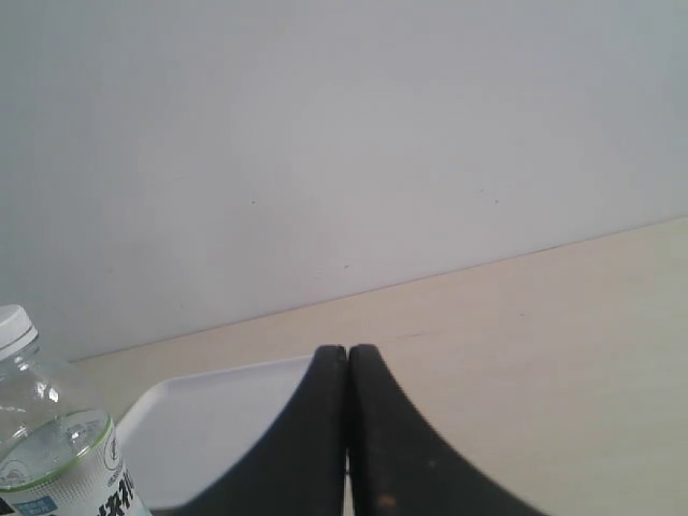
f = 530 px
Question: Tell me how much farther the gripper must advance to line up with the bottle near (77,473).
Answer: roughly 12.2 centimetres

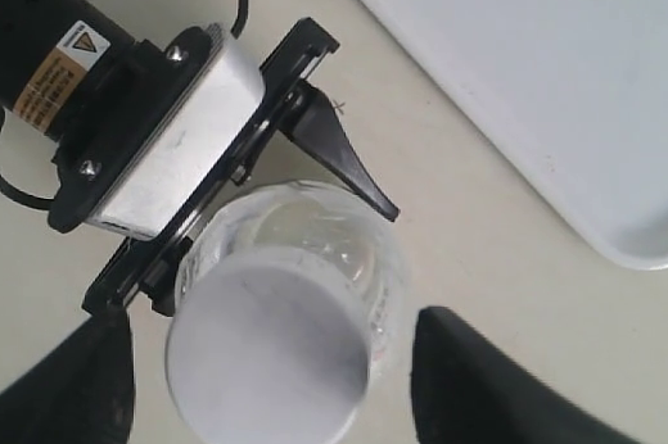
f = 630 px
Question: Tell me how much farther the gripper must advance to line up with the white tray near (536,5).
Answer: roughly 23.8 centimetres

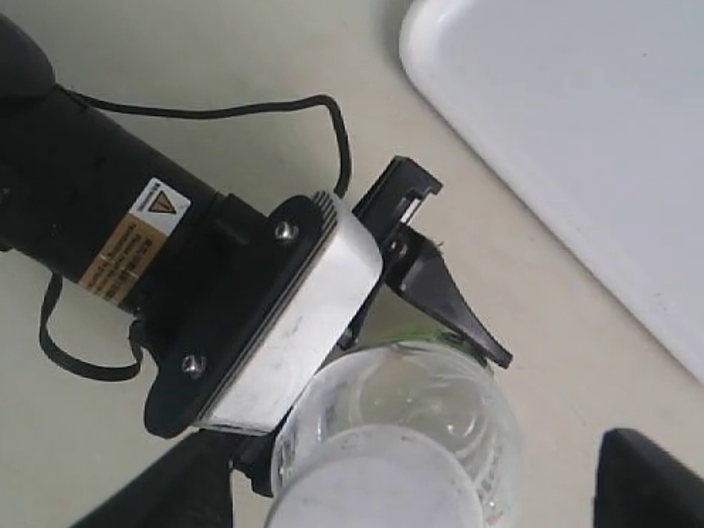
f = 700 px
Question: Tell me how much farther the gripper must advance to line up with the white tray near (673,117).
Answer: roughly 24.9 centimetres

